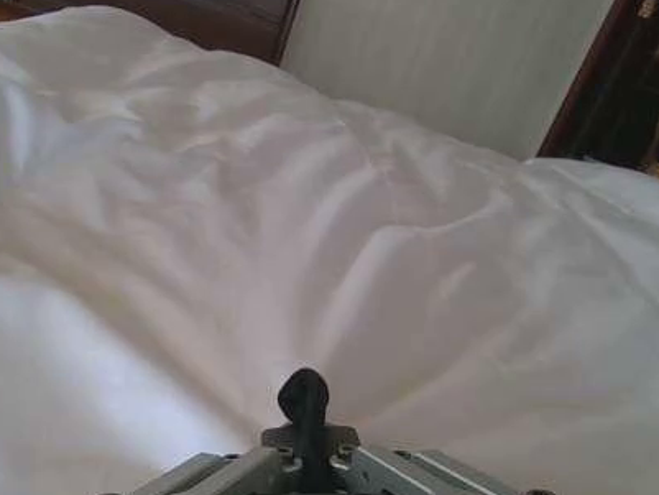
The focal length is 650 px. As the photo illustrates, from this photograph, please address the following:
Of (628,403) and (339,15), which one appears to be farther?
(339,15)

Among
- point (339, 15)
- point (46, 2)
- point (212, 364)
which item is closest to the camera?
point (212, 364)

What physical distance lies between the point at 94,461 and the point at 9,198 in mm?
260

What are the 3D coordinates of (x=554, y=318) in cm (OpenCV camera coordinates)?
(17.4, 5.6, 51.8)

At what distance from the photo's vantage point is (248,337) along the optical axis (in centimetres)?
34.7

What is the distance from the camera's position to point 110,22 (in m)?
1.114

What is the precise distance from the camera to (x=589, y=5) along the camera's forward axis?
3494 mm

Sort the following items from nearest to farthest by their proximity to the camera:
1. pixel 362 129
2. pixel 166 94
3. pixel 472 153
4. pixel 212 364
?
pixel 212 364, pixel 166 94, pixel 362 129, pixel 472 153

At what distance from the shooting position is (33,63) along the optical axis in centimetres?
60.8

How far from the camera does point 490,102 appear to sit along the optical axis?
11.834 ft

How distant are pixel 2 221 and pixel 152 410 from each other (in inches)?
8.20

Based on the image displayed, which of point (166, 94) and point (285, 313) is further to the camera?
point (166, 94)

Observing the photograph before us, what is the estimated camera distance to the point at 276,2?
2.774 m

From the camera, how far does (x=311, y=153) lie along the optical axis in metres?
0.729

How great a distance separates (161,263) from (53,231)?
74 mm

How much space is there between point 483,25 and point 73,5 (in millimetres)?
2009

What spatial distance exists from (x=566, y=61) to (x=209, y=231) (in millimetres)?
3533

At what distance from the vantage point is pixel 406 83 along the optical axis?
3.492 m

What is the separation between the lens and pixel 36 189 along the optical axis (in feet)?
1.393

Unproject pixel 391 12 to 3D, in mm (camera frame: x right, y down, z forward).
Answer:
(302, -1166, 3347)

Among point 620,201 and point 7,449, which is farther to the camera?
point 620,201

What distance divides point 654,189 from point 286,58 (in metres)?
2.311

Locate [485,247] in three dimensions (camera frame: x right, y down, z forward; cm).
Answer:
(14.8, 0.1, 63.9)
